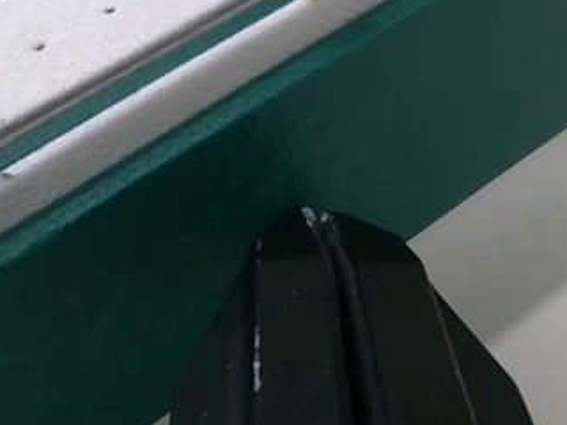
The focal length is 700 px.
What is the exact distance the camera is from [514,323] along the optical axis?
119mm

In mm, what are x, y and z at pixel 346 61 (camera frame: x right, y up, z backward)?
(8, 19, -87)

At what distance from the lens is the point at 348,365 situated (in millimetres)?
66

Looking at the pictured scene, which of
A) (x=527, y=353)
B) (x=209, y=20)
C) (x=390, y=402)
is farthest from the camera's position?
(x=527, y=353)

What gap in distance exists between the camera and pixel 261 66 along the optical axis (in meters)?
0.084

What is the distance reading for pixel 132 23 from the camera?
0.087m

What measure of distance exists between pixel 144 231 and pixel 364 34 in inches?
1.45

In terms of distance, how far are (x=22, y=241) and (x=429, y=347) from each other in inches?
1.77

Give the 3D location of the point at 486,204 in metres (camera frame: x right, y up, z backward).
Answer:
(0.039, 0.002, -0.133)

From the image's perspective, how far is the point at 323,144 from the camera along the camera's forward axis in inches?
3.71

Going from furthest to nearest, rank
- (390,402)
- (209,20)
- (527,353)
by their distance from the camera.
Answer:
(527,353)
(209,20)
(390,402)

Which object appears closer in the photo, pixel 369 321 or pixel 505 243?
pixel 369 321

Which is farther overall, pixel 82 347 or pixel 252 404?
pixel 82 347

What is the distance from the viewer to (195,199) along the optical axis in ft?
0.283

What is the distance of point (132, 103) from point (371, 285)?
0.108 ft

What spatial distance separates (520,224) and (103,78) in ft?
0.272

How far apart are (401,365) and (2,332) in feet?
0.154

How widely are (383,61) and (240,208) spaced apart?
2.7 cm

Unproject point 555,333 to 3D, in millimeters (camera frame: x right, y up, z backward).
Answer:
(45, -20, -118)

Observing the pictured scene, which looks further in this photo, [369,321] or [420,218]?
[420,218]

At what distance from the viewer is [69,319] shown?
0.087 m

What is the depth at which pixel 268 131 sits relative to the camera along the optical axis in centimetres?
8.6

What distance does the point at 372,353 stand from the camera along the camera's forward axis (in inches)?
2.54
